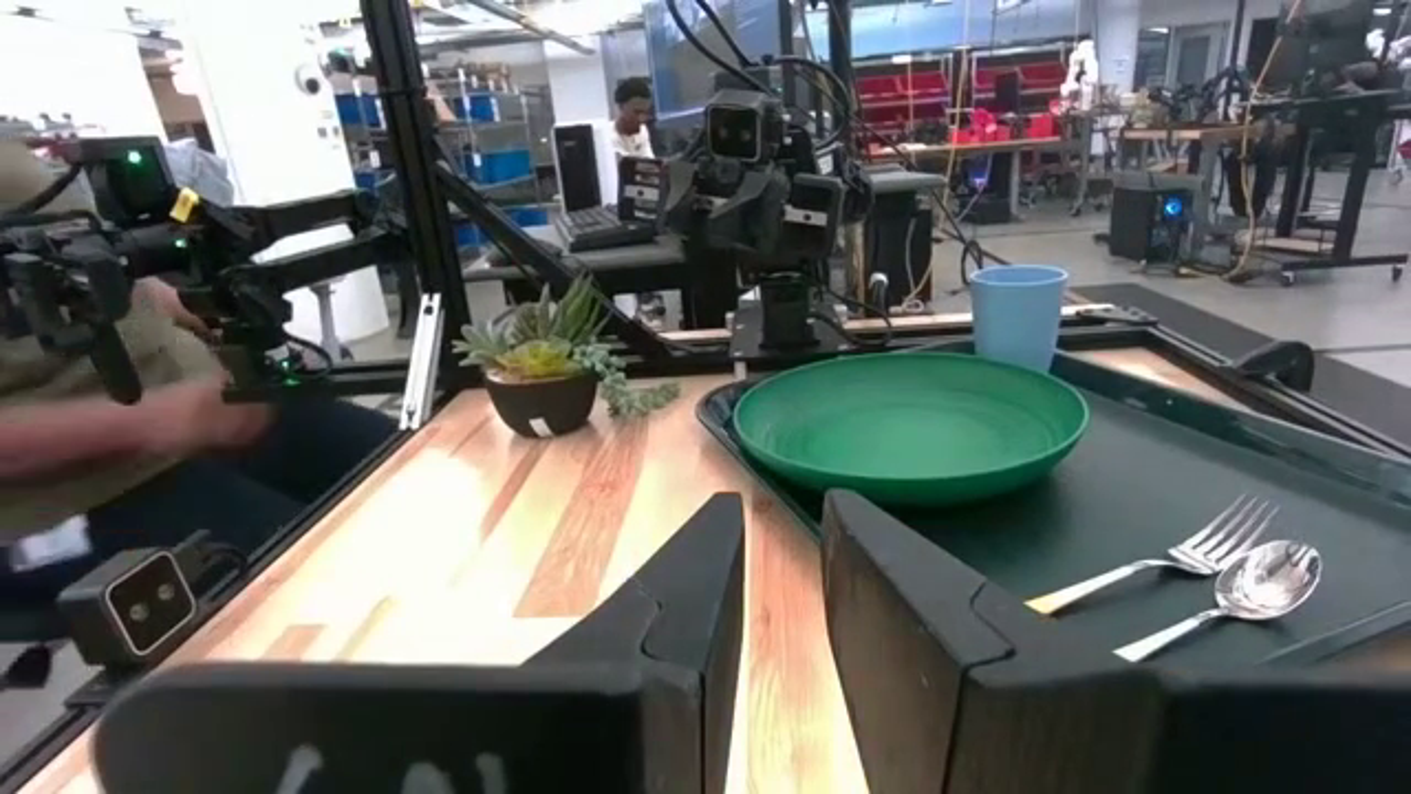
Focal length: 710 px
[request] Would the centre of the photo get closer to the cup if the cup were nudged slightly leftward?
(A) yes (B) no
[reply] (A)
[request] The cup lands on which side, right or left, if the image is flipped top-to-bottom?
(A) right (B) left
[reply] (A)
